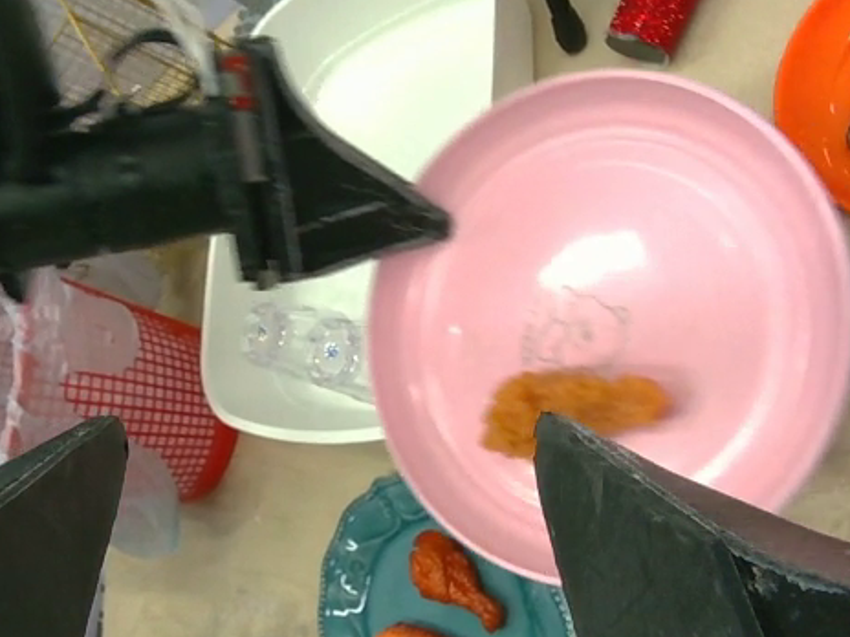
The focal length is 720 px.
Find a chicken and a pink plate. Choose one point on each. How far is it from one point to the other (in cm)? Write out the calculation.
Chicken: at (446, 577), depth: about 43.8 cm
Pink plate: at (643, 229), depth: about 27.9 cm
Difference in the image plane: about 19.3 cm
Depth difference = 43.8 - 27.9 = 15.9 cm
Straight-line distance = sqrt(difference in the image plane^2 + depth difference^2) = sqrt(19.3^2 + 15.9^2) = 25.0 cm
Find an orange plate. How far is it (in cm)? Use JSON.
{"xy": [823, 77], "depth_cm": 34.9}
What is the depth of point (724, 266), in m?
0.255
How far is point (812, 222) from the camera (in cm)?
22.3
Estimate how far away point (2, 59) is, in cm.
25.3
